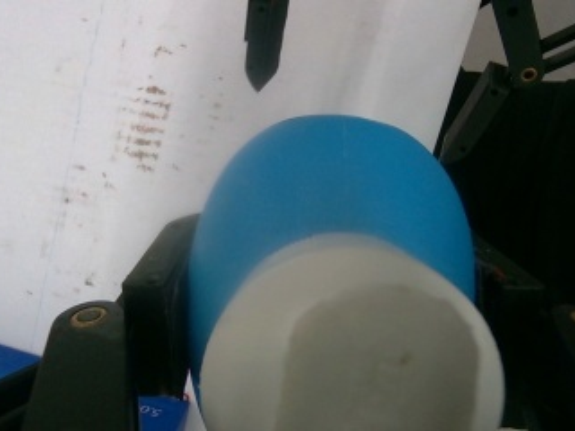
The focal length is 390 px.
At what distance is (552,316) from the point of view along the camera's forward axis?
0.069m

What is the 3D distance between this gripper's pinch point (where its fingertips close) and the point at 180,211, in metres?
0.243

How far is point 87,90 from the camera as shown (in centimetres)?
32.7

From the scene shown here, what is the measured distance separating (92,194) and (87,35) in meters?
0.137

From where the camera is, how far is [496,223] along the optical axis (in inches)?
15.63

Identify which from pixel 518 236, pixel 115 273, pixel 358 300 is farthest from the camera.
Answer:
pixel 518 236

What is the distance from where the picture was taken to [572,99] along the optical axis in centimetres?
37.9

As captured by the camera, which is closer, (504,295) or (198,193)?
(504,295)

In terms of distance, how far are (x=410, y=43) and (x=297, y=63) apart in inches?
3.66

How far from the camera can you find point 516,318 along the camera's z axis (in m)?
0.073

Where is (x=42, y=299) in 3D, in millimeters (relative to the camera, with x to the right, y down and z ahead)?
(-225, 77, 345)

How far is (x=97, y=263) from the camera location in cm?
34.0

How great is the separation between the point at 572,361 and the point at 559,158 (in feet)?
1.189

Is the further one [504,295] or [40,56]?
[40,56]

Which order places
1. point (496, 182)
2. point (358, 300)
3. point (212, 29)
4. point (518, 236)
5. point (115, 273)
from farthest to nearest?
point (496, 182)
point (518, 236)
point (115, 273)
point (212, 29)
point (358, 300)

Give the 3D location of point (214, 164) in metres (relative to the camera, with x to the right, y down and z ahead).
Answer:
(-0.062, -0.044, 0.331)

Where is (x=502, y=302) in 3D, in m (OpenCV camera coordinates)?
(0.039, 0.016, 0.072)

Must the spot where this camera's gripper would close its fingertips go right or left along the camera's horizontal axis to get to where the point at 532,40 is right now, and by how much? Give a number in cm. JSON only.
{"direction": "right", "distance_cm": 8.0}

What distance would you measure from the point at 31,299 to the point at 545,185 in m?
0.479

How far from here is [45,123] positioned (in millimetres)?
330

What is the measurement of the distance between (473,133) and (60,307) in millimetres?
357

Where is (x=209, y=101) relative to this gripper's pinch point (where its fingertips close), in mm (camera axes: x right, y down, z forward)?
(-72, -103, 213)

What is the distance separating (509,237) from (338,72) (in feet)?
0.752

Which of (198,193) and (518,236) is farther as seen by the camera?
(518,236)

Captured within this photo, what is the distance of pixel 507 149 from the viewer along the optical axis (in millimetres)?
400

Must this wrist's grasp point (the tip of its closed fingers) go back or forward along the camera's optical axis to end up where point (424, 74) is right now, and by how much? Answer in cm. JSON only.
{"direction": "forward", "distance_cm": 20.9}

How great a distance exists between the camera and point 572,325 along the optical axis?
0.067m
